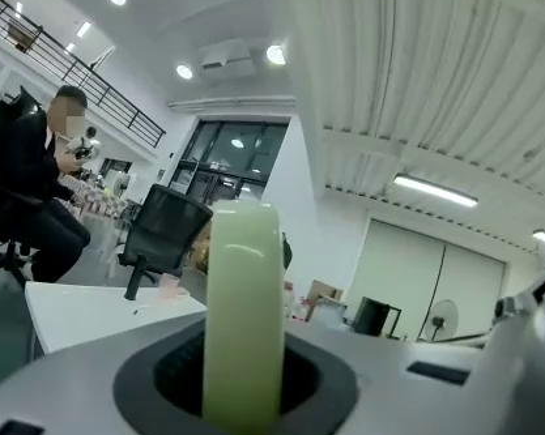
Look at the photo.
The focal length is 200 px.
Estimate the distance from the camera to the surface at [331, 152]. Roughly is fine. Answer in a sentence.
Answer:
Looking through the camera, the surface at [331, 152] is about 3.0 m away.
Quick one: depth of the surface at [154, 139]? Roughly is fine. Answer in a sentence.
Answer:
The distance between the lens and the surface at [154, 139] is 5.9 m.
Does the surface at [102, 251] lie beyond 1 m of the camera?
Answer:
Yes.
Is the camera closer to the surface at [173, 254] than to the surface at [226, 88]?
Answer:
Yes.
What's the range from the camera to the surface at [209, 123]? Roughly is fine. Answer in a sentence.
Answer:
From the viewpoint of this photo, the surface at [209, 123] is 6.3 m away.
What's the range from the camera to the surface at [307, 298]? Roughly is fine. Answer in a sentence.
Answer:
Looking through the camera, the surface at [307, 298] is about 3.8 m away.
